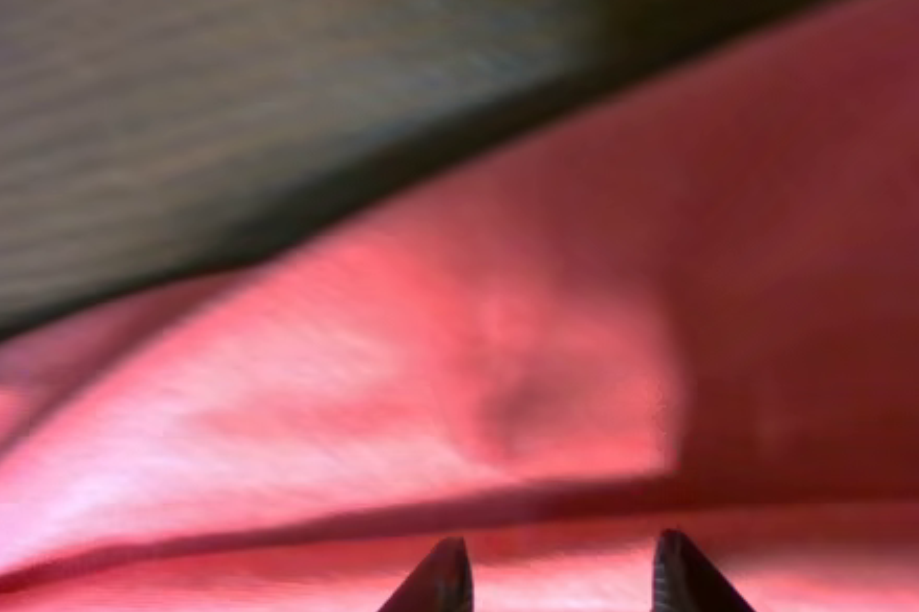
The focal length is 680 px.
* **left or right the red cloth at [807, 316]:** right
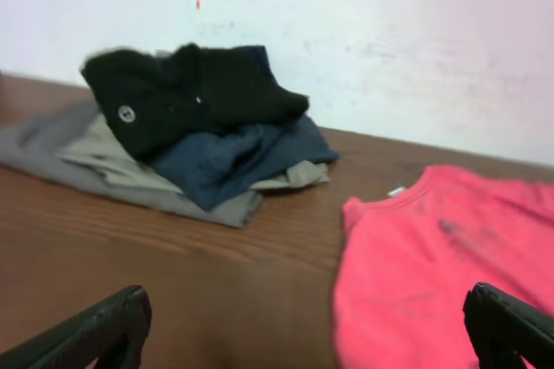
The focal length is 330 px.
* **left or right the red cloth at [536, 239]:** right
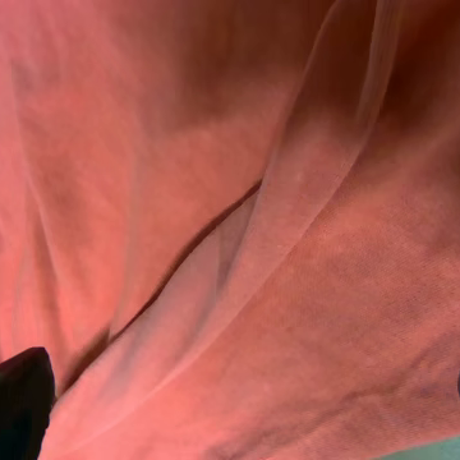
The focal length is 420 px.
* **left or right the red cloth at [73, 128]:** left
